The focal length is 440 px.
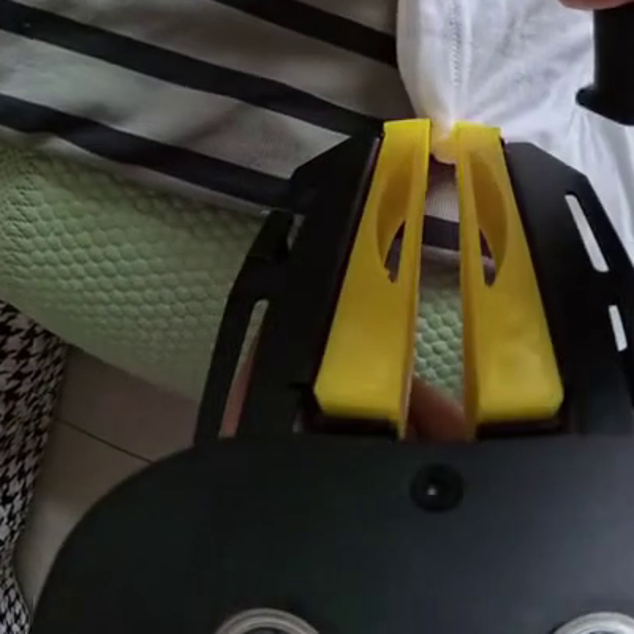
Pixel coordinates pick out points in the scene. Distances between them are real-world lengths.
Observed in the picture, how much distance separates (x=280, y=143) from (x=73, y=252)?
11.8 cm

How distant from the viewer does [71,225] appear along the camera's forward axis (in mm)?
205

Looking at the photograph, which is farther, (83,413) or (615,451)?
(83,413)

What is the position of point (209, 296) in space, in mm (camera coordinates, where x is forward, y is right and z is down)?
(219, -52, -8)

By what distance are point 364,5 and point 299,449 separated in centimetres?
19.0

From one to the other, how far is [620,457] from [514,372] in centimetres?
2.2

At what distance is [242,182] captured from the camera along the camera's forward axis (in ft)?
0.62

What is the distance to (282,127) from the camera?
18.4 cm

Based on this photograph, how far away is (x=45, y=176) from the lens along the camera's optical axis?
0.640ft

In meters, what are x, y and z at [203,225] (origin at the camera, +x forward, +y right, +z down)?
(0.206, -0.054, -0.039)

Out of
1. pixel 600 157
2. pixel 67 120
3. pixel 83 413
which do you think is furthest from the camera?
pixel 83 413

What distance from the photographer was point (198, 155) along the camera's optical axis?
18.4cm

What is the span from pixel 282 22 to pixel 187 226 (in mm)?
103

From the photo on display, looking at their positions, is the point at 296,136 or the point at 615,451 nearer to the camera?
the point at 615,451

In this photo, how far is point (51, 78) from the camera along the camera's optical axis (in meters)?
0.17

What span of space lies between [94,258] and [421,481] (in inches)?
7.89

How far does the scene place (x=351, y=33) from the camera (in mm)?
174

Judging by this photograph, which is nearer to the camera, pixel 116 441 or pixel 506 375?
pixel 506 375

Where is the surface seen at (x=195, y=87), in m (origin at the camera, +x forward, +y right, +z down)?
(0.176, -0.058, -0.093)

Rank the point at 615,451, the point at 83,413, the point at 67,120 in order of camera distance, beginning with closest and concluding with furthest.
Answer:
1. the point at 615,451
2. the point at 67,120
3. the point at 83,413

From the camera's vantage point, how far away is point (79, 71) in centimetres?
16.9

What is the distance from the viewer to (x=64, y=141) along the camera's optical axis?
0.18m

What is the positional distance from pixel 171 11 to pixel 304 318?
164 mm
